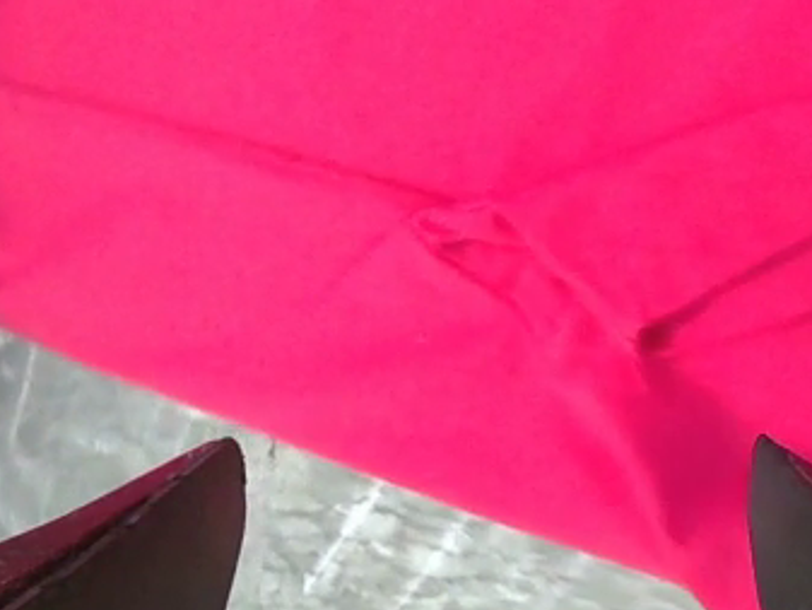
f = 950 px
Seen from the camera, the pink cloth at 519,141 lies at a depth of 24.2 centimetres.
The off-center distance of the pink cloth at 519,141 from the gripper centerline is 0.3 centimetres right.
